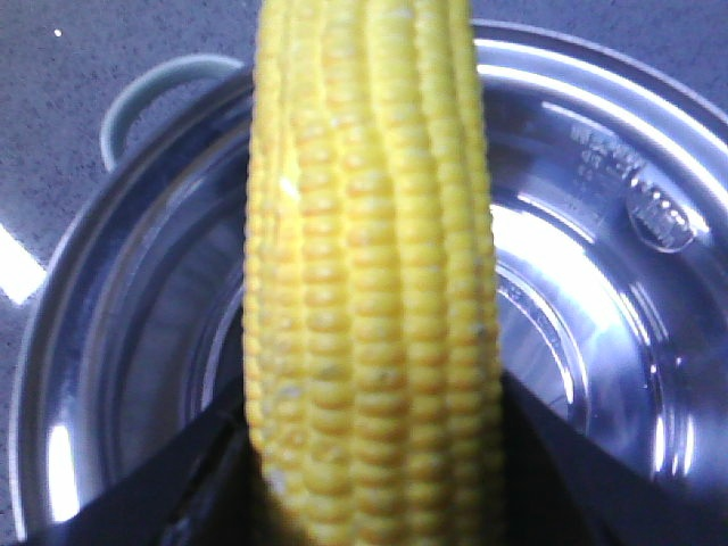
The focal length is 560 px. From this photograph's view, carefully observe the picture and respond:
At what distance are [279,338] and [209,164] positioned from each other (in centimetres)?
13.6

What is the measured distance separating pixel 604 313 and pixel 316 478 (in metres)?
0.187

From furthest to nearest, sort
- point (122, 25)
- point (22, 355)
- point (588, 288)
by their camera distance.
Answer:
point (122, 25) → point (588, 288) → point (22, 355)

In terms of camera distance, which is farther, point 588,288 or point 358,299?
point 588,288

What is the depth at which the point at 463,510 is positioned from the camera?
81 millimetres

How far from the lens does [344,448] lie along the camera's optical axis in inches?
3.04

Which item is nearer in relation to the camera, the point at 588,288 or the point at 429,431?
the point at 429,431

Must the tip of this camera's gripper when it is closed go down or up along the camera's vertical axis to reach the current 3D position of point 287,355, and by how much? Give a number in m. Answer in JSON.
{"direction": "up", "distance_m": 0.018}

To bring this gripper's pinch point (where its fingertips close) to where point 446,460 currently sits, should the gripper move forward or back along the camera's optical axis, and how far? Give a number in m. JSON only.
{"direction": "back", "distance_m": 0.035}

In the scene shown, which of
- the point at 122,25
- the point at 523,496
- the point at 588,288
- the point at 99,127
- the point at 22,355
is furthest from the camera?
the point at 122,25

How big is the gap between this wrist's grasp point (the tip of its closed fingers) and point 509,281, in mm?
155

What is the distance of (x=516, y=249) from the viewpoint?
251 millimetres

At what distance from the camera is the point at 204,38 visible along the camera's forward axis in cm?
39.8

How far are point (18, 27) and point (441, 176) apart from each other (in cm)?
45.4

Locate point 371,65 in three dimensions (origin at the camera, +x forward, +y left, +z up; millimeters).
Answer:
(84, -2, 29)

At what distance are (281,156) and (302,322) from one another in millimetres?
26

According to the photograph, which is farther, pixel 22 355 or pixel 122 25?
pixel 122 25

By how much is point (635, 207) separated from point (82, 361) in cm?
19.5

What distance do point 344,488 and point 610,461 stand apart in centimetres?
3.6

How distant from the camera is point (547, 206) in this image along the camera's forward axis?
23.7 centimetres

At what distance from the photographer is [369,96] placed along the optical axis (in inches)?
3.27

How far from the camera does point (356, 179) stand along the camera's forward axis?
0.264 ft

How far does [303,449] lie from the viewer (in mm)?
78

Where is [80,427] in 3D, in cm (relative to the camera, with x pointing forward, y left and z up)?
(16.2, 8.0, -4.8)

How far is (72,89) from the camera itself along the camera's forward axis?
0.387 meters

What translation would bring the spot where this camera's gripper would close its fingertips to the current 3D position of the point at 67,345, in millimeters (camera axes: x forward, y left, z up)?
(53, 91, 6)

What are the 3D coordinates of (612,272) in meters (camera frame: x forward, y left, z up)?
(0.226, -0.101, -0.005)
